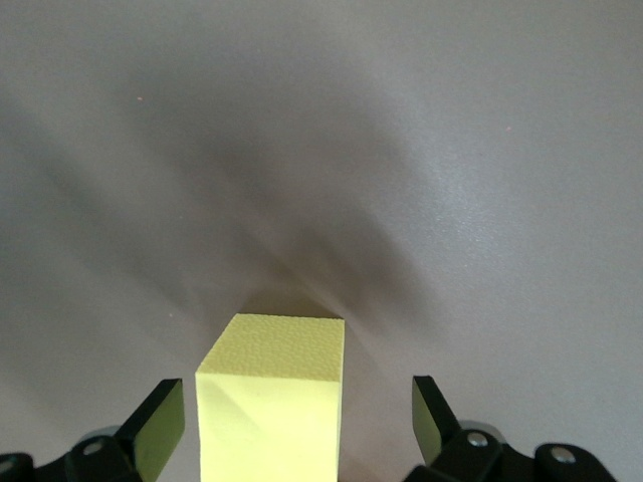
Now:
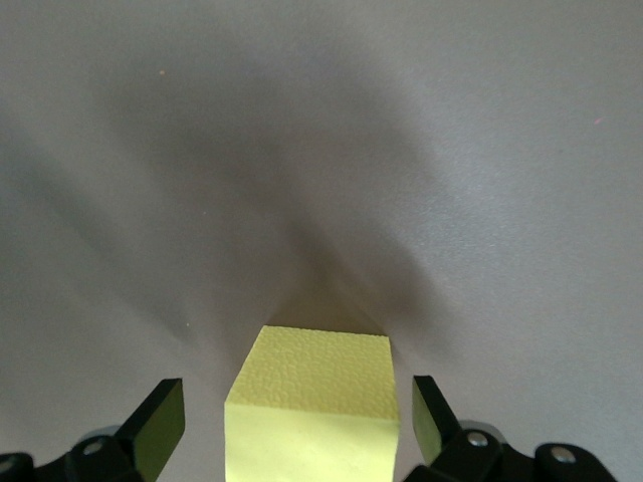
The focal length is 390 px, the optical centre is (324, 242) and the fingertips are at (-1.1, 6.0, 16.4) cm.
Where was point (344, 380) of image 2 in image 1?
[298, 353]
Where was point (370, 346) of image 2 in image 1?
[326, 327]
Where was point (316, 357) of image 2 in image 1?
[278, 337]
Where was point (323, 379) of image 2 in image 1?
[281, 353]
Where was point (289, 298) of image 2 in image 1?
[258, 289]
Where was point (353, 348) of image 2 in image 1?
[311, 329]
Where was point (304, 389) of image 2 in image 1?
[263, 361]
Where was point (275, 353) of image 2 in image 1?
[243, 335]
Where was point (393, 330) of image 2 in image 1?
[349, 314]
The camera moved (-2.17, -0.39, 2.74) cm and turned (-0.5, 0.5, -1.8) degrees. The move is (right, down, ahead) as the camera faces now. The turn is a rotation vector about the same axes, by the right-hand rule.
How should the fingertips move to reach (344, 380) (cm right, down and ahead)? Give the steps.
Same point in image 1: (298, 353)
Lens distortion: small
With the camera's turn undone = (298, 353) rotated by (0.5, -0.5, 1.8) degrees = (291, 348)
Parallax in x = 291 - 344 = -53 px
Pixels from centre = 291 - 324 = -33 px
Depth = (focal length * move right - pixels from centre * move ahead) / parallax = (390 * (-2.17) - (-33) * 2.74) / (-53) = (-846.3 - (-90.42)) / (-53) = -755.88 / (-53) = 14.3 cm
Right of the camera = (x - centre x) * depth / focal length = (344 - 324) * 14.3 / 390 = 0.7 cm
Down from the camera = (y - centre y) * depth / focal length = (380 - 242) * 14.3 / 390 = 5.1 cm
From the fingertips = (right, down, depth) - fingertips = (0.7, 5.1, 14.3) - (-1.1, 6.0, 16.4) = (1.8, -0.9, -2.1) cm
Is that point where the fingertips would close? maybe
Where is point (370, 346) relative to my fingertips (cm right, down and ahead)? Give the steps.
Same point in image 1: (326, 327)
Lens distortion: small
With the camera's turn undone = (326, 327) rotated by (0.5, -0.5, 1.8) degrees = (320, 323)
Parallax in x = 320 - 370 = -50 px
Pixels from centre = 320 - 324 = -4 px
Depth = (focal length * move right - pixels from centre * move ahead) / parallax = (390 * (-2.17) - (-4) * 2.74) / (-50) = (-846.3 - (-10.96)) / (-50) = -835.34 / (-50) = 16.7 cm
Right of the camera = (x - centre x) * depth / focal length = (370 - 324) * 16.7 / 390 = 2.0 cm
Down from the camera = (y - centre y) * depth / focal length = (346 - 242) * 16.7 / 390 = 4.5 cm
From the fingertips = (right, down, depth) - fingertips = (2.0, 4.5, 16.7) - (-1.1, 6.0, 16.4) = (3.1, -1.5, 0.3) cm
Is that point where the fingertips would close? maybe
